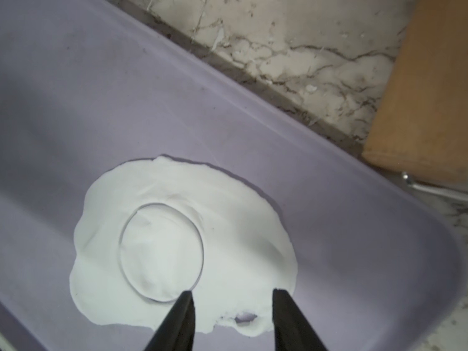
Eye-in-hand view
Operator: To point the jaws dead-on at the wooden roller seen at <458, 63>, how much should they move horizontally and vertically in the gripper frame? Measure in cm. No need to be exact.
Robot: Right by 9 cm, up by 9 cm
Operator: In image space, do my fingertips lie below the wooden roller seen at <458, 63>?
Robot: Yes
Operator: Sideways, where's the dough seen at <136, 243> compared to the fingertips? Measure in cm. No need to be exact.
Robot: Left by 7 cm
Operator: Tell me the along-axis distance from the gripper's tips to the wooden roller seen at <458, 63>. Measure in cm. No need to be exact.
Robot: 3 cm
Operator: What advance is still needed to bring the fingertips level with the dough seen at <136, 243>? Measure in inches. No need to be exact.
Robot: 2 in
